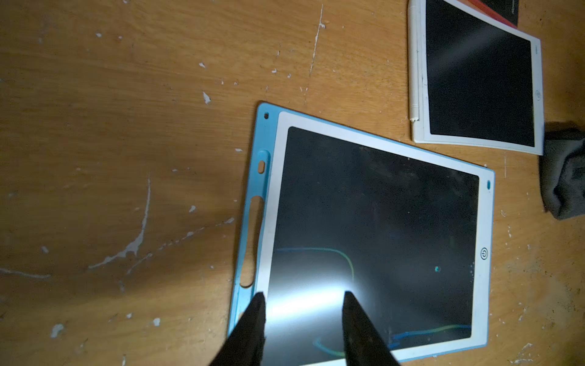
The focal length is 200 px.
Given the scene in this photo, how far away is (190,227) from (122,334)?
6.7 centimetres

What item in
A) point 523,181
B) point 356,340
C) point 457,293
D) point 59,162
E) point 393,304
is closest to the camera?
point 356,340

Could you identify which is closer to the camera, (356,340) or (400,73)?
(356,340)

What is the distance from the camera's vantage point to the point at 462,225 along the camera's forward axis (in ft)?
0.741

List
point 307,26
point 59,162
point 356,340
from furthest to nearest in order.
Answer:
point 307,26 → point 59,162 → point 356,340

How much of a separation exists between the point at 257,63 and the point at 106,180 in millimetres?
122

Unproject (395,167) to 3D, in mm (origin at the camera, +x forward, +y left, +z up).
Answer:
(195, -91, 16)

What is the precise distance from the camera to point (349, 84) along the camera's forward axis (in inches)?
7.16

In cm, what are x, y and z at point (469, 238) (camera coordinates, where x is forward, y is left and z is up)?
(23.0, -19.3, -5.6)

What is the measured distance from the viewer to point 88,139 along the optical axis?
0.388ft

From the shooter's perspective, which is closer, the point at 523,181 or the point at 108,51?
the point at 108,51

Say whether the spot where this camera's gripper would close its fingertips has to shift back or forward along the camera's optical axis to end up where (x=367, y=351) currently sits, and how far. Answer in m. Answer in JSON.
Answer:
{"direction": "back", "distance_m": 0.026}

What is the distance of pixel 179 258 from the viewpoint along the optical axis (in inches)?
5.23

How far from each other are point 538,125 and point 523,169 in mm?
68

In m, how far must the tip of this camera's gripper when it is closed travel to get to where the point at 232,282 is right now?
0.069

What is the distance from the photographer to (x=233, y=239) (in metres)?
0.145

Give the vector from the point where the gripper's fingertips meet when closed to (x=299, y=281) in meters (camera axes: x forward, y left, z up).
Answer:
(0.064, 0.000, -0.020)

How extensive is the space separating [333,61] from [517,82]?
278mm

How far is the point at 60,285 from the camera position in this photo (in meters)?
0.113

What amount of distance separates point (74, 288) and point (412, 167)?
0.864ft

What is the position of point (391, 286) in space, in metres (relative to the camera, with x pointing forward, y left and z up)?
(0.189, -0.085, -0.088)

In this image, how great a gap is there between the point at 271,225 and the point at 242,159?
5.0 centimetres

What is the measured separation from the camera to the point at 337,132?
0.174 m

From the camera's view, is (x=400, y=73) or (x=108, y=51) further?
(x=400, y=73)

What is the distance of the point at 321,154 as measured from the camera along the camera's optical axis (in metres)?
0.168

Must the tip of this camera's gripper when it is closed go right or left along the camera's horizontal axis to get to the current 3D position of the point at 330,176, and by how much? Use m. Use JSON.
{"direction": "right", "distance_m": 0.026}

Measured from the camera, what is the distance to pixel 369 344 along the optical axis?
0.070 meters
